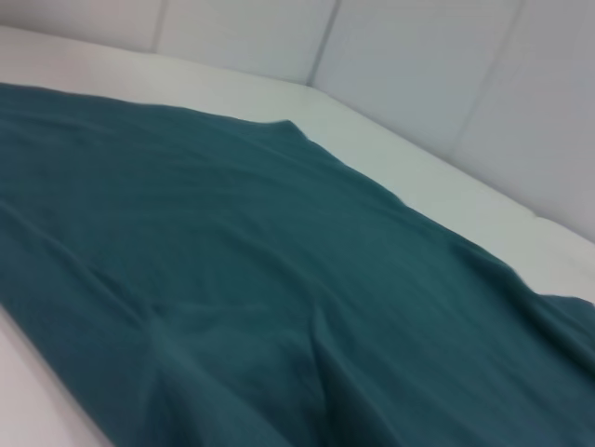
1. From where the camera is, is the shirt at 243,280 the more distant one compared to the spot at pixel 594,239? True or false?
False
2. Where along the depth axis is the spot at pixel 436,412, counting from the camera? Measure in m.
0.327 m
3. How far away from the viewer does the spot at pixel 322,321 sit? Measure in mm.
372 mm
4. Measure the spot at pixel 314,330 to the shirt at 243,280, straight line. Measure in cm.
6.2 cm
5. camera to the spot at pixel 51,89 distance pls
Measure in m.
0.611 m
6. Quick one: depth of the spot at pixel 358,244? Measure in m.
0.516 m
